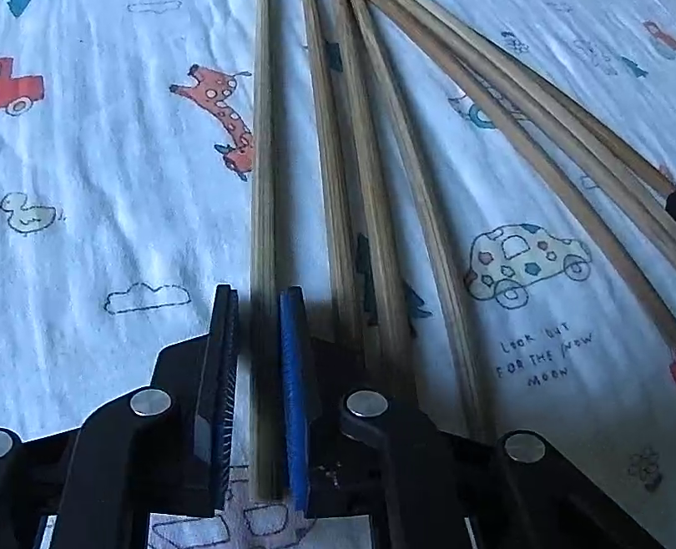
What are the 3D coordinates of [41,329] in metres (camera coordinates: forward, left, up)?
(0.115, 0.073, -0.017)

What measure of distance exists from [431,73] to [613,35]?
0.505 ft

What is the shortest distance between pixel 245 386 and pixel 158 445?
1.77 inches

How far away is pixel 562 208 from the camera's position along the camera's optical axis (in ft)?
0.56

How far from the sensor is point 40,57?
15.3 centimetres

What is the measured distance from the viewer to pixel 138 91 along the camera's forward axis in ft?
0.51

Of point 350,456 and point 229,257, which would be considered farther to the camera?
point 229,257

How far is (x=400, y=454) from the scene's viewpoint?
0.07 meters

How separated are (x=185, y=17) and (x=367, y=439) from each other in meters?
0.17

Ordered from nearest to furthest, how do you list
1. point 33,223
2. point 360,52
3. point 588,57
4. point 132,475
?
1. point 132,475
2. point 33,223
3. point 360,52
4. point 588,57

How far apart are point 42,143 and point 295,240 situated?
8.5cm

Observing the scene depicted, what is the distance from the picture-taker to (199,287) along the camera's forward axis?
131 millimetres

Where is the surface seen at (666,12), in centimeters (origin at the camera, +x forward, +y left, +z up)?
(29.7, -26.2, 17.9)

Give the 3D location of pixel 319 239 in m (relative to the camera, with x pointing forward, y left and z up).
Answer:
(0.145, 0.005, 0.010)

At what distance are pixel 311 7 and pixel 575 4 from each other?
0.18 metres

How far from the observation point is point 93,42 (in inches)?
6.38

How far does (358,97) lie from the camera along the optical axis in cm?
16.9

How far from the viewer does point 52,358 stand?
11.2 cm

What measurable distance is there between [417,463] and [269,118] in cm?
12.2

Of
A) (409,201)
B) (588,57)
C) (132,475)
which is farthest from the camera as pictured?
(588,57)

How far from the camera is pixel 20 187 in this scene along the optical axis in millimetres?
129

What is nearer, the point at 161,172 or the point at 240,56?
the point at 161,172

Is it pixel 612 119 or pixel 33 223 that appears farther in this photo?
pixel 612 119
